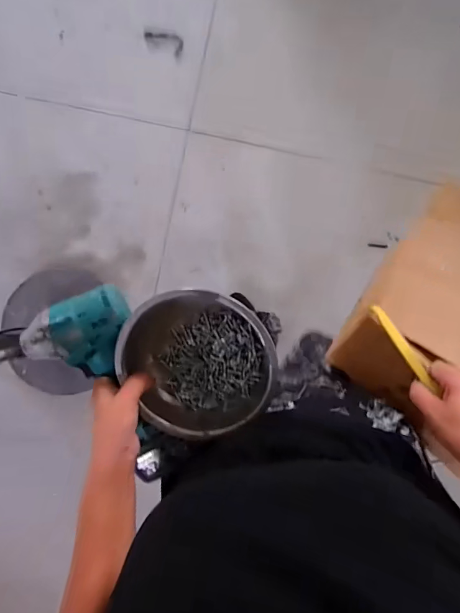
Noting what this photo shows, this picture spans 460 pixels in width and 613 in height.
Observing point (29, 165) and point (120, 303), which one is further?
point (29, 165)

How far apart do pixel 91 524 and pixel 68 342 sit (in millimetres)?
193

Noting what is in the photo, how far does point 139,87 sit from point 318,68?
0.603 meters

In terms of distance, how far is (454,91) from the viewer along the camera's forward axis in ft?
4.492

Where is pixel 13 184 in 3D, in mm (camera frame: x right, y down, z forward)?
(-751, -422, 1454)

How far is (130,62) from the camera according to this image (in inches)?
55.07

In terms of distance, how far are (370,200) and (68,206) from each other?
3.447 ft

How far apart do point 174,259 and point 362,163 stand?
0.722 meters

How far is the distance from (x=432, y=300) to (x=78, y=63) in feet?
4.647

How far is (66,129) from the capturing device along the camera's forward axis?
4.672 ft

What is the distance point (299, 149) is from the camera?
1430 mm

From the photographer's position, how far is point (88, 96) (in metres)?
1.418

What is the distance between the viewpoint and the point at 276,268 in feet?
4.853

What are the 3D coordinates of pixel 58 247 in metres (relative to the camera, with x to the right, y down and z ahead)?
(-0.610, -0.212, 1.491)

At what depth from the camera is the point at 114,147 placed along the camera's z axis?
1.429m

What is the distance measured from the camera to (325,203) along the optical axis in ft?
4.746

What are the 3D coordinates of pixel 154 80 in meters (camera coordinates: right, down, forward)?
(-0.255, -0.762, 1.411)

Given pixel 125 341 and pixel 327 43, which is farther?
pixel 327 43

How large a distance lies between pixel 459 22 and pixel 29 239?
1630 millimetres

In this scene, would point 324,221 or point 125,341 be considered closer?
point 125,341

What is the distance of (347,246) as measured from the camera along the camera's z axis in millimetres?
1450
